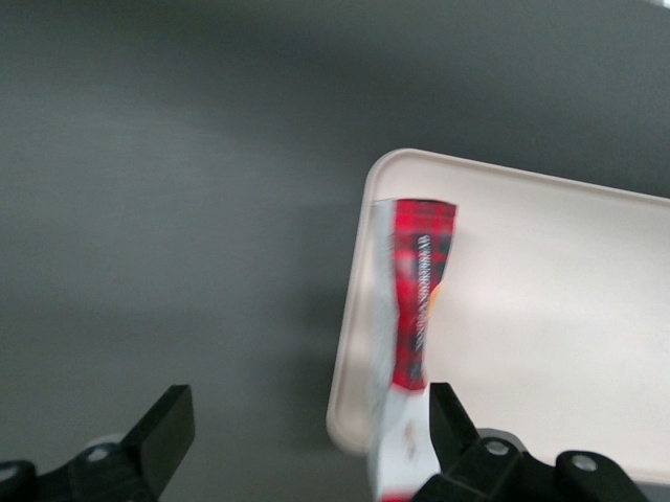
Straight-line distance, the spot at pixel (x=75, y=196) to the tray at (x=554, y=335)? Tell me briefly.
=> About 17.0 inches, straight-line.
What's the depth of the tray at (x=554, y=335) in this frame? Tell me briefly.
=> Roughly 14.8 inches.
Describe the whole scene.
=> A pale cream tray with rounded corners sits on a plain grey surface, running off the right side of the view. A narrow package with a red and black plaid pattern and white sections lies over the tray's left edge. Two black gripper fingers reach in from the bottom of the picture.
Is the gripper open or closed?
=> The gripper is open, with a wide gap between its two black fingers.
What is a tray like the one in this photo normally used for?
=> It is normally used for holding or carrying items.
